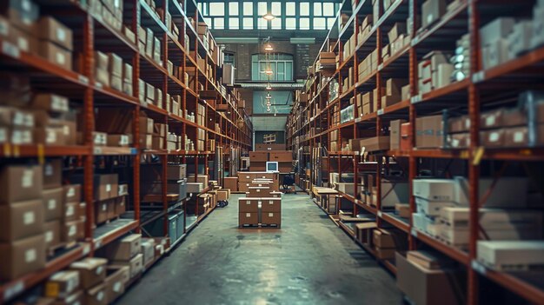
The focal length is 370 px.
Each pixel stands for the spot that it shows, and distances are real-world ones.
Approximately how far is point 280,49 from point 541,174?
19577mm

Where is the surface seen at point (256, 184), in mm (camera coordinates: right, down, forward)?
(-460, 973, 11094)

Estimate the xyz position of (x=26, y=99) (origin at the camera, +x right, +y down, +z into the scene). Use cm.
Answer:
(-176, -38, 262)

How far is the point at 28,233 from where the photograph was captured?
241cm

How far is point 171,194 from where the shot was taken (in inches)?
225

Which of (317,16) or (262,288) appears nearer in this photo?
(262,288)

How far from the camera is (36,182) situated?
98.7 inches

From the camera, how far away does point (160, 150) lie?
5.14 m

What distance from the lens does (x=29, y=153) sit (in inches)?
93.1

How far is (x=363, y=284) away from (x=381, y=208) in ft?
4.04

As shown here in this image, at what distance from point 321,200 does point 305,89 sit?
21.4 ft

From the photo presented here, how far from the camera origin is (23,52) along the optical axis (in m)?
2.27

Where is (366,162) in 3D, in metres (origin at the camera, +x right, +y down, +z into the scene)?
(2.10, 0.21, 8.18)

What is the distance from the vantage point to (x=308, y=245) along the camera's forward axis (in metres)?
6.04

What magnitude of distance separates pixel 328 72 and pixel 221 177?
5432 millimetres

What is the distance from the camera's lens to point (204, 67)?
27.9 feet

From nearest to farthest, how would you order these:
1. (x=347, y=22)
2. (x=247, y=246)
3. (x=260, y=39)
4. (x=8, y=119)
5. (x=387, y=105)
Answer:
1. (x=8, y=119)
2. (x=387, y=105)
3. (x=247, y=246)
4. (x=347, y=22)
5. (x=260, y=39)

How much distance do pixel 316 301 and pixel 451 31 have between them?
3.03 metres

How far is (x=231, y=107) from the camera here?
14.4 meters

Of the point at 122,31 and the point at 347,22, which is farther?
the point at 347,22

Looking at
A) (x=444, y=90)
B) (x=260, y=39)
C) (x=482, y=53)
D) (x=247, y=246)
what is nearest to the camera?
(x=482, y=53)

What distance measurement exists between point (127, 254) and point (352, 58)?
5.15 meters

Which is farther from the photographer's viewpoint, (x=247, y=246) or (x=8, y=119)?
(x=247, y=246)
